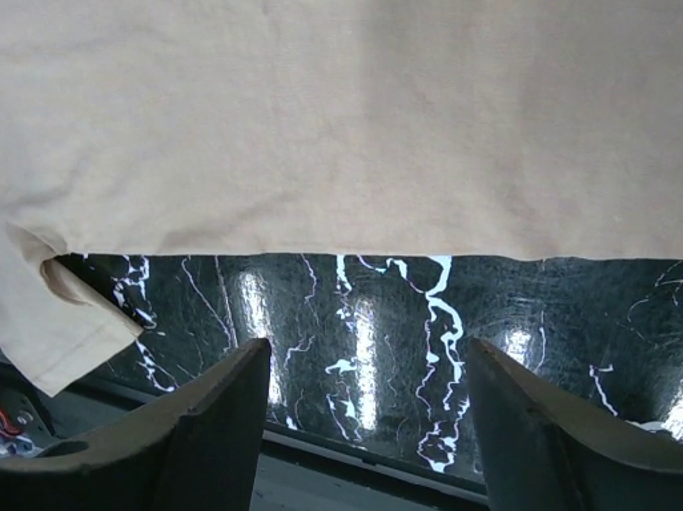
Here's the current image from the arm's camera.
* **more distant: the spot at pixel <116, 159> or the spot at pixel <523, 149>:** spot at pixel <116, 159>
* **camera range to the spot at pixel <598, 310> (centimeters):** 22.4
* **camera-to-spot at pixel <292, 274> distance (centimeters):** 28.4
* **distance camera to the spot at pixel <0, 67> (centimeters):** 27.7
* **the spot at pixel <462, 31> depth value (centimeters):** 18.4
